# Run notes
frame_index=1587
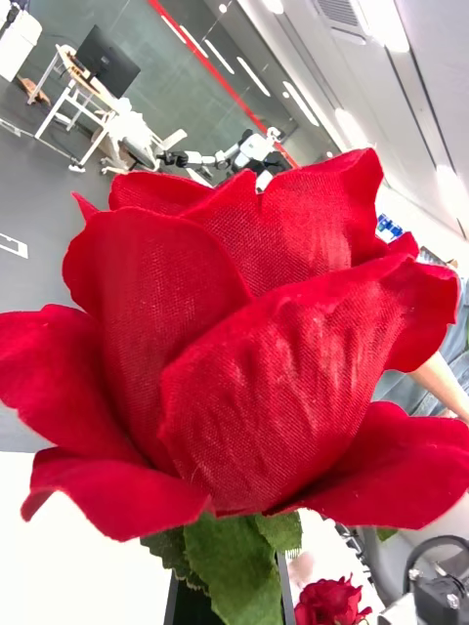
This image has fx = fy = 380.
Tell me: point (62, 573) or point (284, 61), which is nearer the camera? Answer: Point (62, 573) sits closer.
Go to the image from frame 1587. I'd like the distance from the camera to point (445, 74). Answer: Maybe 3.04 meters.
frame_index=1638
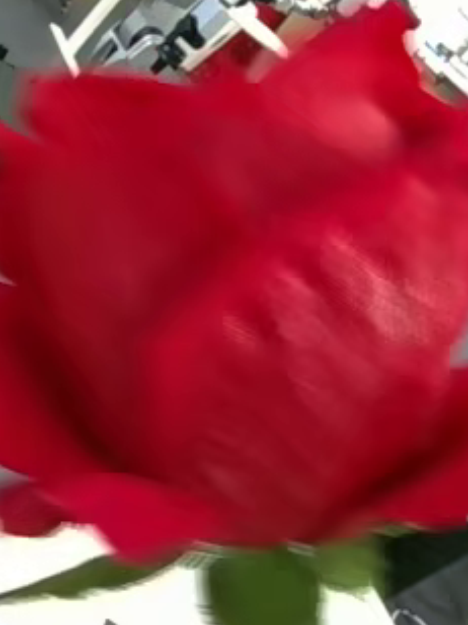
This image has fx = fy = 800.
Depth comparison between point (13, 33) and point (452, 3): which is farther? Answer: It's point (452, 3).
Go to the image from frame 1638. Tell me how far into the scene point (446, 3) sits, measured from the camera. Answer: It's about 5.60 meters away.
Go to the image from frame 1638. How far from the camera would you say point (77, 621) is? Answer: I'd say 0.66 meters.
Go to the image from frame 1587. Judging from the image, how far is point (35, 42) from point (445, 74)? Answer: They're about 4.11 meters apart.
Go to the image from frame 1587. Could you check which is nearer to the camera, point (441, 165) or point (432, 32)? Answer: point (432, 32)
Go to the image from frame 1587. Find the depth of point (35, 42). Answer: 4.08 meters from the camera.
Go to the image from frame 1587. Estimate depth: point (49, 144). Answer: About 3.95 meters from the camera.
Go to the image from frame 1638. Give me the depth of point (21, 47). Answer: Roughly 3.76 meters from the viewpoint.
